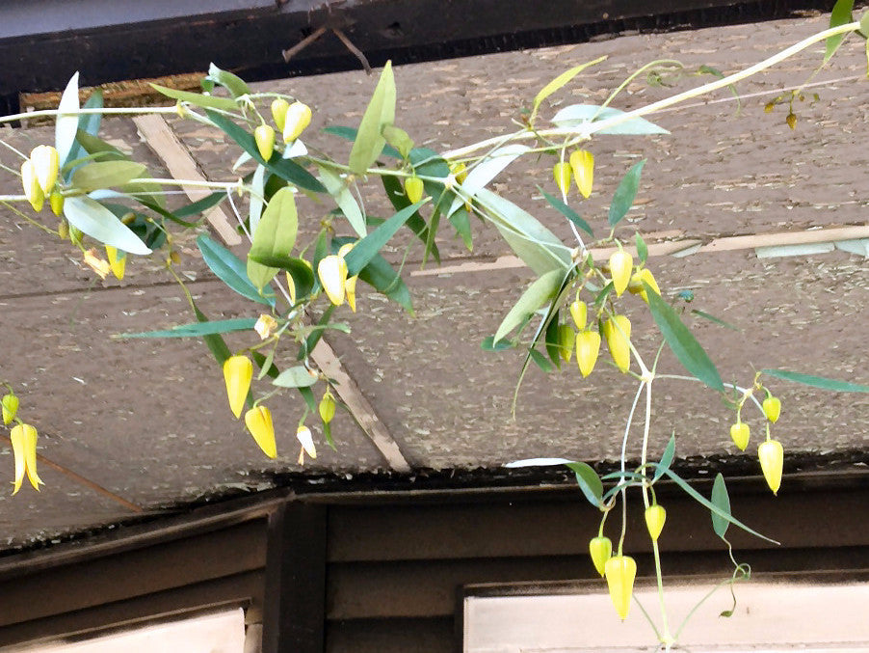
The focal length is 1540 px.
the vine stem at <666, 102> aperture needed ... 0.4 centimeters
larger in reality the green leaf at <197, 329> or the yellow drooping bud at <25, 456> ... the green leaf
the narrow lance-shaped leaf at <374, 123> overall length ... 7.3 centimeters
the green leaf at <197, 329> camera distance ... 94.5 centimeters
